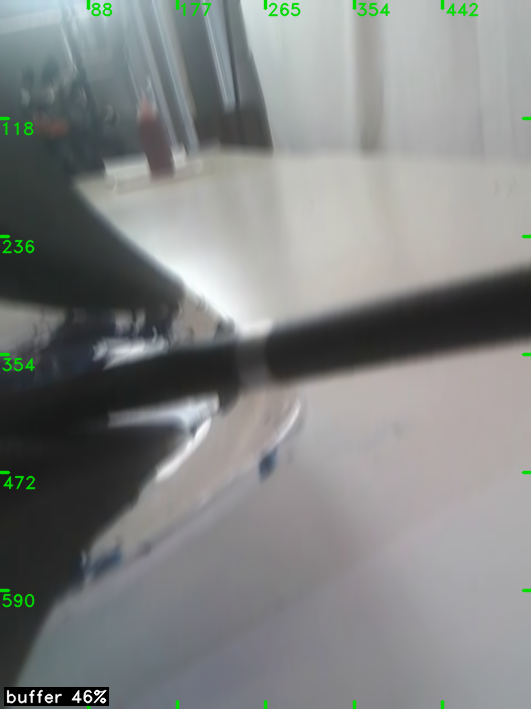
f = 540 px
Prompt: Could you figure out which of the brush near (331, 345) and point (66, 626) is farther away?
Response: Point (66, 626)

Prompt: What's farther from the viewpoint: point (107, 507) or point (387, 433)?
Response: Point (387, 433)

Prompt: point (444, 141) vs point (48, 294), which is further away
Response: Point (444, 141)

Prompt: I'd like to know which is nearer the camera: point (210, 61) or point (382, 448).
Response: Point (382, 448)

